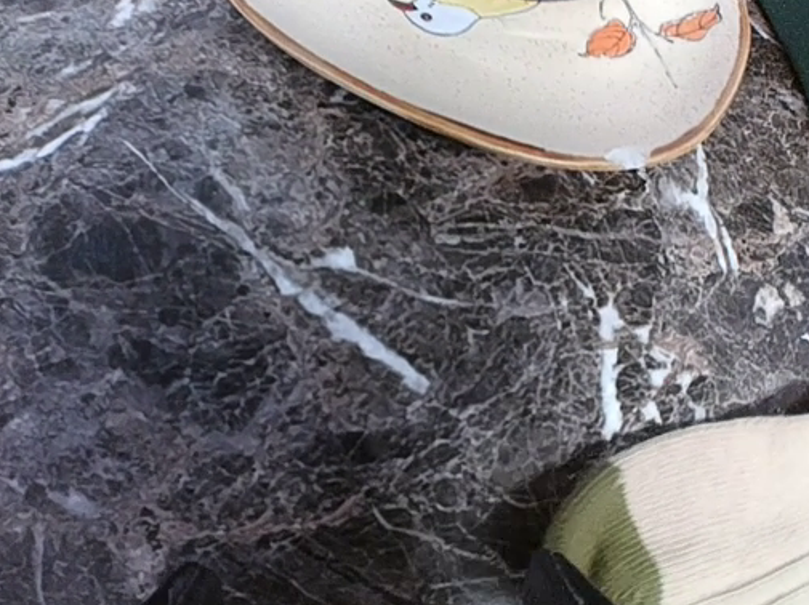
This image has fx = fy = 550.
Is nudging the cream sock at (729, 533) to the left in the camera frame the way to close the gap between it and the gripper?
Yes.
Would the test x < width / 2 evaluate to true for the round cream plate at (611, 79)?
No.
